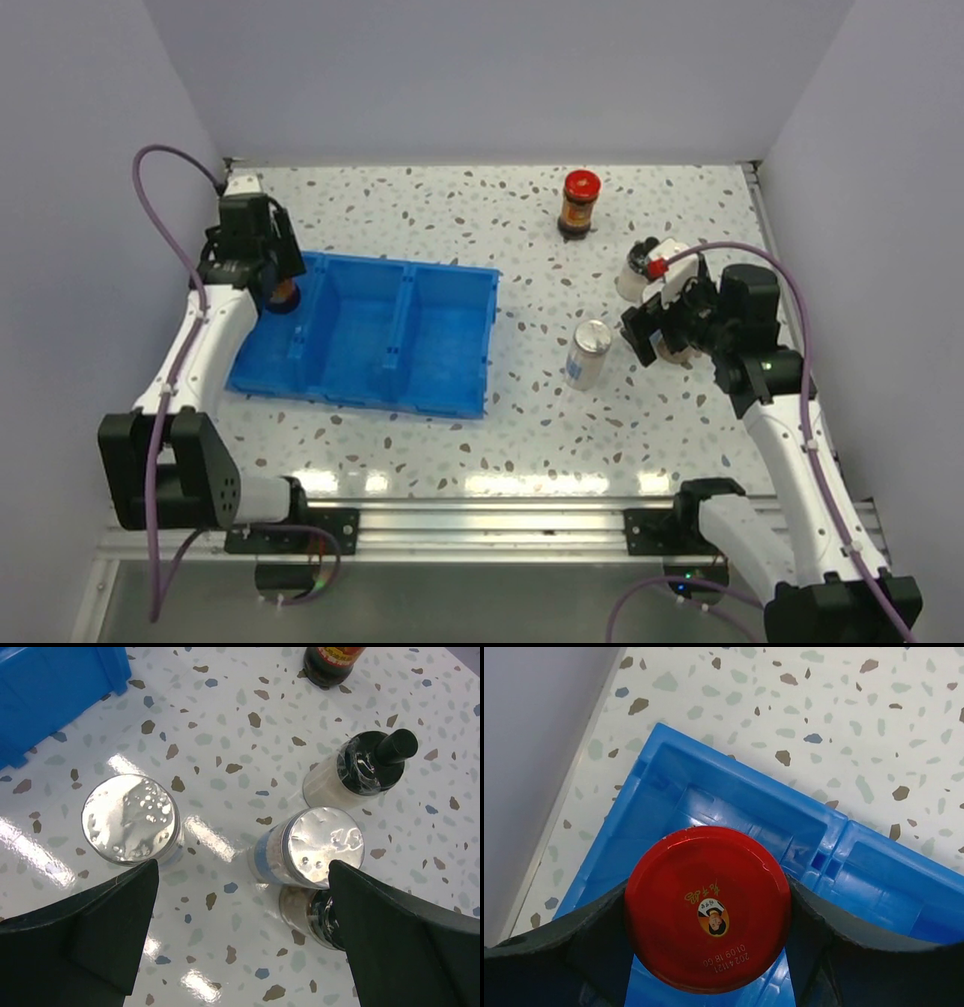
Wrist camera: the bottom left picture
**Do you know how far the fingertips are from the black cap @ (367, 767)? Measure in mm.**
About 170 mm.

